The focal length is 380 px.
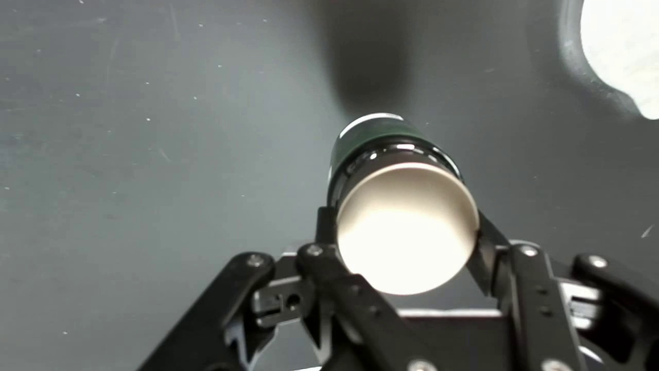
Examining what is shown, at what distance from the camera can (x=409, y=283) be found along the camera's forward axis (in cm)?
15.3

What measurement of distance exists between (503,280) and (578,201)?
1.039 feet

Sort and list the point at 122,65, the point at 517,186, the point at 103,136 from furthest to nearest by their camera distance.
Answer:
the point at 517,186 > the point at 103,136 > the point at 122,65

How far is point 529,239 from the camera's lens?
0.395 metres

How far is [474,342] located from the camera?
8.7 cm

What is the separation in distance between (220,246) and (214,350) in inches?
12.55

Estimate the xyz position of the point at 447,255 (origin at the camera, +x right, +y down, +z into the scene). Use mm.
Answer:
(46, 27, 151)

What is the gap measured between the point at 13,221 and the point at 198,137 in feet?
0.671

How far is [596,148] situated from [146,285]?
470mm

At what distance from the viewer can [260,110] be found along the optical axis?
1.068 feet

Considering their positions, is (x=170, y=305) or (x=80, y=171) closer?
(x=80, y=171)

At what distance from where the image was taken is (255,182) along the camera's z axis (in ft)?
1.167

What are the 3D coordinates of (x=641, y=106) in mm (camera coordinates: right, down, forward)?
(263, -68, 321)

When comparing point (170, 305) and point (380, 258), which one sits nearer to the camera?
point (380, 258)

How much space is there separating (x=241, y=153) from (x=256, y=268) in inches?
9.64

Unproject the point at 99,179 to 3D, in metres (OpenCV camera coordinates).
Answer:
(-0.213, -0.008, 0.347)

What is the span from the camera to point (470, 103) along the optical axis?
0.330 meters

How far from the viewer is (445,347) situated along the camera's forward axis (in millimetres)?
85

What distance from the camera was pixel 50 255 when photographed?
382 millimetres

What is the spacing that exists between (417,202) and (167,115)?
0.848ft

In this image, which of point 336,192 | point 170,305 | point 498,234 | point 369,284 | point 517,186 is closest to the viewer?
point 369,284

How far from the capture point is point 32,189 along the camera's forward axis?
0.348m
